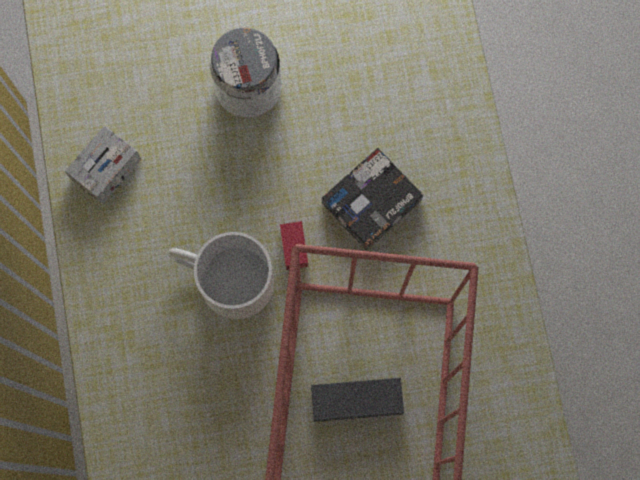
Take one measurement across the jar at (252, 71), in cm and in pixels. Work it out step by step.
True size ≈ 7.7 cm
Opposite edges: (211, 76), (280, 68)
Size in the image = √((280 - 211)² + (76 - 68)²) = 69 px
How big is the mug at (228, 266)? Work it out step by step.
True size ≈ 9.6 cm
Opposite edges: (208, 241), (262, 308)
Size in the image = √((262 - 208)² + (308 - 241)²) = 86 px
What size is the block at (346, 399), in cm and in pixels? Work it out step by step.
True size ≈ 10.0 cm
Opposite edges: (312, 403), (402, 395)
Size in the image = √((402 - 312)² + (403 - 395)²) = 90 px
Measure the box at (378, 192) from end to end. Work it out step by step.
True size ≈ 9.1 cm
Opposite edges: (342, 225), (401, 172)
Size in the image = √((401 - 342)² + (225 - 172)²) = 79 px
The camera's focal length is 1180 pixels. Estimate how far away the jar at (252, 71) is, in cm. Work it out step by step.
Distance from the camera = focal length · true size / size in the image = 1180 · 7.7 / 69 = 131.7 cm
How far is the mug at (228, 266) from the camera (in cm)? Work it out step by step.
Distance from the camera = focal length · true size / size in the image = 1180 · 9.6 / 86 = 131.7 cm
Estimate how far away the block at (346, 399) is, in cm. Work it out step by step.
Distance from the camera = focal length · true size / size in the image = 1180 · 10.0 / 90 = 131.1 cm
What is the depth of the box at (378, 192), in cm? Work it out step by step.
Distance from the camera = focal length · true size / size in the image = 1180 · 9.1 / 79 = 135.9 cm
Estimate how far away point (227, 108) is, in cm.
138.1
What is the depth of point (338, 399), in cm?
129.5
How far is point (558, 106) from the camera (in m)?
2.08
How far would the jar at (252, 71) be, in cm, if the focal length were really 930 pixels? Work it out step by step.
Distance from the camera = focal length · true size / size in the image = 930 · 7.7 / 69 = 103.8 cm
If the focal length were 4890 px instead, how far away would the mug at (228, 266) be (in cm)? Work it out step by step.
Distance from the camera = focal length · true size / size in the image = 4890 · 9.6 / 86 = 545.9 cm
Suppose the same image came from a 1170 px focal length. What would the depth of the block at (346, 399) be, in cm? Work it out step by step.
Distance from the camera = focal length · true size / size in the image = 1170 · 10.0 / 90 = 130.0 cm
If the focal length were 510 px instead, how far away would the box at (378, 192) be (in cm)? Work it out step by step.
Distance from the camera = focal length · true size / size in the image = 510 · 9.1 / 79 = 58.7 cm
